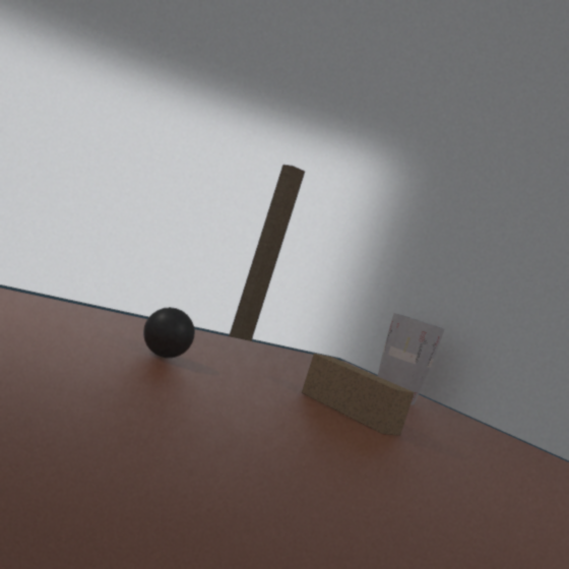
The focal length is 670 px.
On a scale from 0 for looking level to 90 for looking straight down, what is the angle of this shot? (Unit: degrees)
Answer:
2 degrees.
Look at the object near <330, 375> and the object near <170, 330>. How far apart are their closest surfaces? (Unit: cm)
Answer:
14.3 cm.
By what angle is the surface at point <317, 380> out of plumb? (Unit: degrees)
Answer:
0 degrees.
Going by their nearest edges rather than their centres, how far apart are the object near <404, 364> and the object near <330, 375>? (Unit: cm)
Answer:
18.5 cm.
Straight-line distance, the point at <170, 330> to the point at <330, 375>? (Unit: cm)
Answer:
19.1 cm.
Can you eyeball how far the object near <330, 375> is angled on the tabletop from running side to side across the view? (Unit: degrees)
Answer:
46 degrees.
